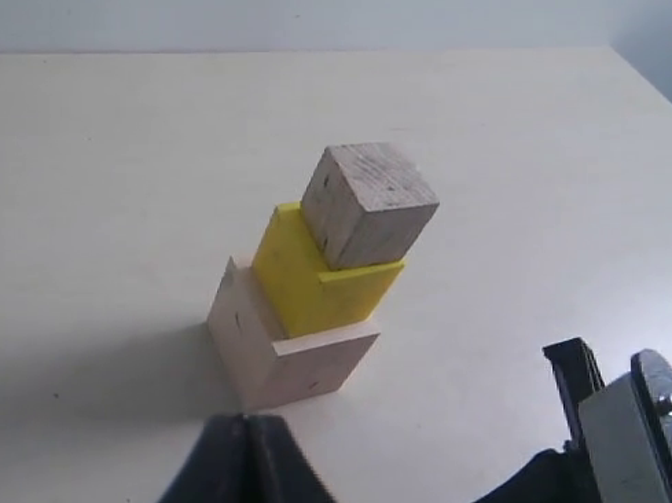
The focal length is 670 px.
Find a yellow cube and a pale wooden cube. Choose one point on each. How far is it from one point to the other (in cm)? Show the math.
Yellow cube: pixel (316, 298), depth ≈ 39.1 cm
Pale wooden cube: pixel (367, 199), depth ≈ 34.7 cm
Difference in the image plane ≈ 5.6 cm
Depth difference = 39.1 - 34.7 = 4.4 cm
Straight-line distance = sqrt(difference in the image plane^2 + depth difference^2) = sqrt(5.6^2 + 4.4^2) = 7.1 cm
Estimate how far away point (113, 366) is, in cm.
46.7
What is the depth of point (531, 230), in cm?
68.1
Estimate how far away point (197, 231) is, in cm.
56.5
